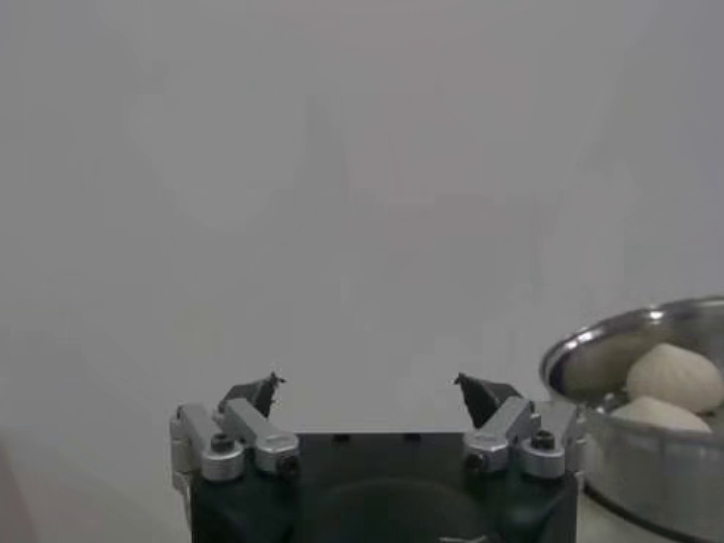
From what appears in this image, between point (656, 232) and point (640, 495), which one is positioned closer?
point (640, 495)

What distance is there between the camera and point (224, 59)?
1.939 feet

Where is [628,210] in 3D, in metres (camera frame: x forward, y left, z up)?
(0.651, -0.351, 0.081)

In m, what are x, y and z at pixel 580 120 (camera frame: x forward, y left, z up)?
(0.632, -0.279, 0.194)

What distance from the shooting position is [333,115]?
60.9 cm

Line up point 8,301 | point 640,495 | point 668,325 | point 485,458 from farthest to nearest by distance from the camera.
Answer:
point 8,301 → point 668,325 → point 640,495 → point 485,458

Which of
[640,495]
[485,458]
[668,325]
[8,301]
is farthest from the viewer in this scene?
[8,301]

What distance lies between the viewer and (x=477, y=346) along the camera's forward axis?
2.167 ft

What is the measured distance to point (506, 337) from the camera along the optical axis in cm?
66.2

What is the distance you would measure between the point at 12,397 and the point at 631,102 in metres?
0.895

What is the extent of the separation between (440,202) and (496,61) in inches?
7.43

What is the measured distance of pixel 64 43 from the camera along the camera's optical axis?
0.573 metres

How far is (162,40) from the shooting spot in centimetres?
58.2

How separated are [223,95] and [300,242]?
0.206m

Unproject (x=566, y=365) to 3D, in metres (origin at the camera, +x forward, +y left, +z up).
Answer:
(0.457, -0.190, -0.087)

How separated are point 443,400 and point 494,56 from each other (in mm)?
452

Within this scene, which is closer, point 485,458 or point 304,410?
point 485,458

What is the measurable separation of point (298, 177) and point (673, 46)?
50.5 centimetres

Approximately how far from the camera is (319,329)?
0.641 meters

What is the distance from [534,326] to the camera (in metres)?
0.663

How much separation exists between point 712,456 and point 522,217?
407 millimetres

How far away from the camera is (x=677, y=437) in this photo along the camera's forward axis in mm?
284

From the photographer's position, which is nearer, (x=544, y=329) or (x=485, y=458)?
(x=485, y=458)
